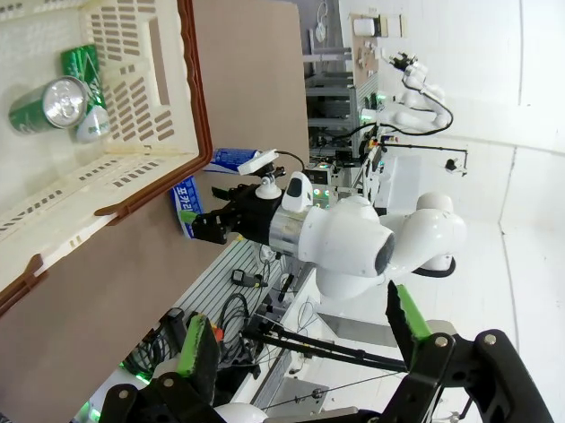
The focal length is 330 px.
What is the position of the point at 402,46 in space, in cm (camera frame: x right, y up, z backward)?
(161.9, 224.7, -381.3)

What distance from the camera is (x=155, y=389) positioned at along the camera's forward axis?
10.2 cm

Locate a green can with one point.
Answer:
[44,104]

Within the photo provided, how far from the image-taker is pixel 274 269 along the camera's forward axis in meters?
1.412

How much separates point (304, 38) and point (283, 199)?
3385mm

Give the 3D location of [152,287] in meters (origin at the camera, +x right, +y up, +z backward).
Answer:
(-0.247, -0.144, -0.576)

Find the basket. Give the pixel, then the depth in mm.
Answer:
(196, 131), 349 mm

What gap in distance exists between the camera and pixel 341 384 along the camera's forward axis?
2595 mm

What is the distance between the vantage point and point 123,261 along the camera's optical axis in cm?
50.3

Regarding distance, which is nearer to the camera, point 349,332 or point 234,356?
point 234,356

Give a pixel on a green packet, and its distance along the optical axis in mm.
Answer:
(82, 64), 327 mm

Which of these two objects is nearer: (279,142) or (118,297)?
(118,297)

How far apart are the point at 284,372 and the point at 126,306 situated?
1.034m

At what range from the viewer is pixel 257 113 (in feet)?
2.756

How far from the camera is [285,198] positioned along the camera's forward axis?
0.502 meters

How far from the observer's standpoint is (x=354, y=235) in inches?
17.94

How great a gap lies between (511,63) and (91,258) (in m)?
4.729

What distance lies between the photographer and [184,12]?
0.285 meters

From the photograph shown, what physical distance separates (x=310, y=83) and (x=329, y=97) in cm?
25.4
